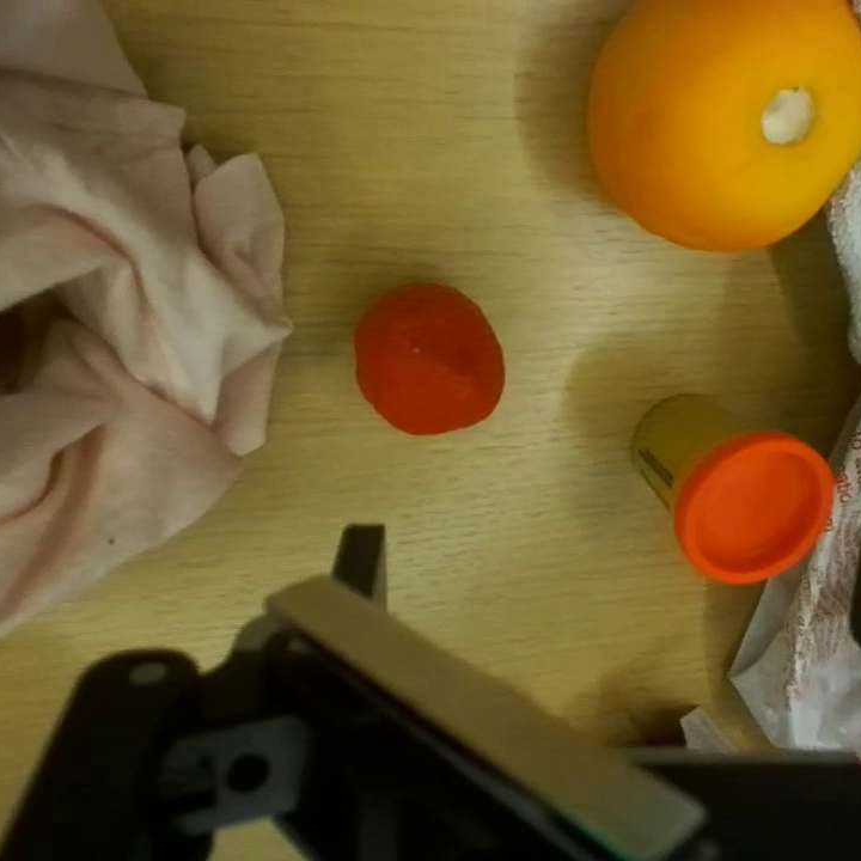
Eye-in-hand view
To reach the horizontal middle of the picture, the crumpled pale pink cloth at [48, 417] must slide right.
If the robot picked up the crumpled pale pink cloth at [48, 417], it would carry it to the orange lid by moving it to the right in the frame.
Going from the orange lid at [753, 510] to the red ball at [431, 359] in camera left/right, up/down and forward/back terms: 101 mm to the left, 44 mm up and 39 mm back.
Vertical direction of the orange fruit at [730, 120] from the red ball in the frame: up
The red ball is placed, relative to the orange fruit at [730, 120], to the left in this shot.
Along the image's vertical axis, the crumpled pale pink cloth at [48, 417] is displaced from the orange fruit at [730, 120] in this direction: down.
